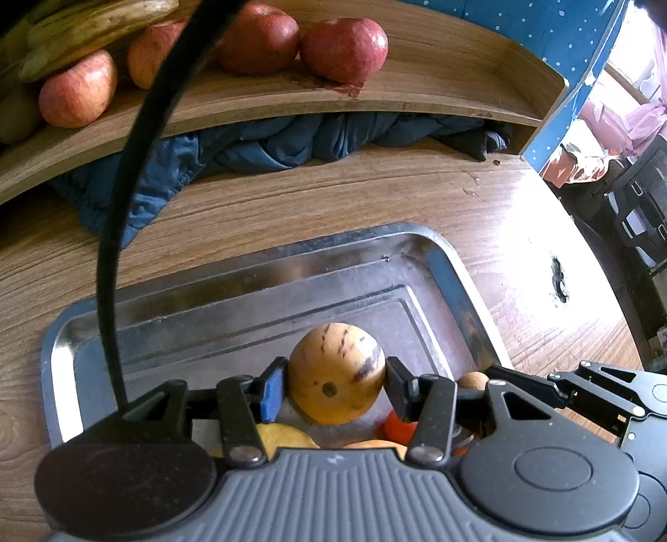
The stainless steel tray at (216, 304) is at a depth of 18.2 centimeters.
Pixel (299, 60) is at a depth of 21.3 centimeters.
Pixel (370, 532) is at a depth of 3.9 centimeters.
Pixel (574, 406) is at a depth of 13.1 centimeters.
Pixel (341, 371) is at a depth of 12.7 centimeters.
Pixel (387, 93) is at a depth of 21.9 centimeters.
